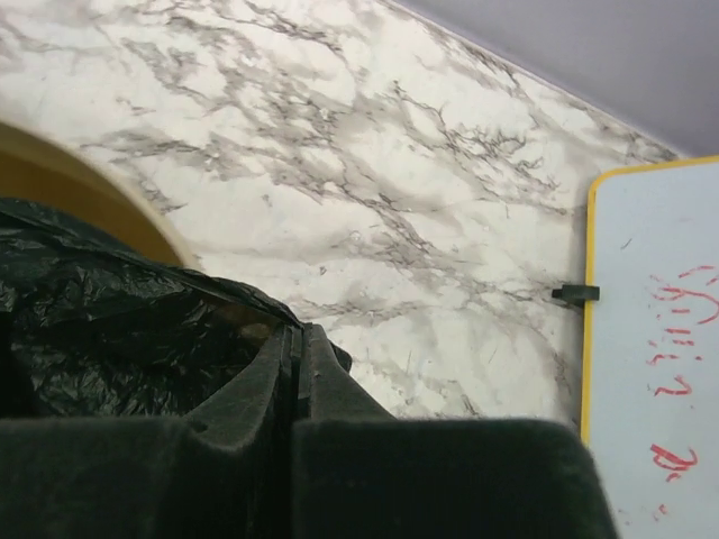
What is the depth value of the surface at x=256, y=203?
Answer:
0.426 m
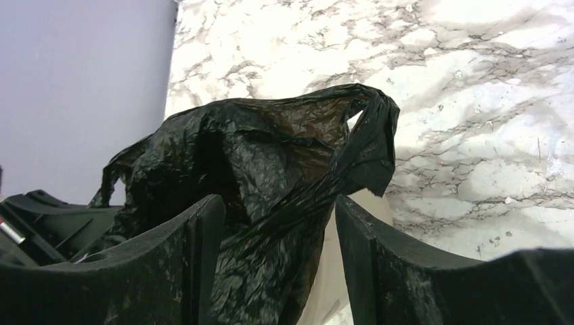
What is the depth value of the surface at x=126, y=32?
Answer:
0.715 m
